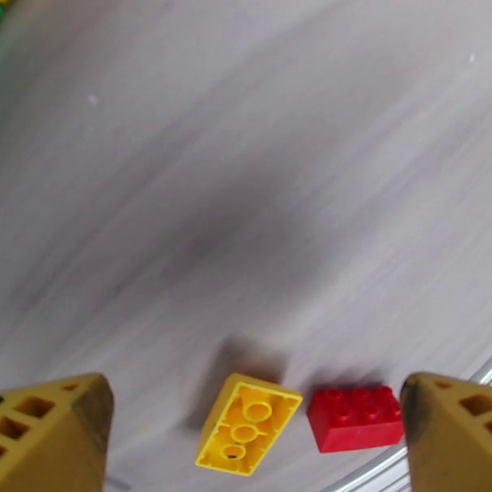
Prompt: A tray lid slides in from the camera's right side. Which is hidden first: the yellow lego at (248,423) or the red lego at (354,417)?
1: the yellow lego
2: the red lego
Response: 2

Prompt: If a card slides sideways across the lens and the red lego at (354,417) is still visible after the yellow lego at (248,423) is hidden, which side did the card come from, right or left?
1: left
2: right
Response: 1

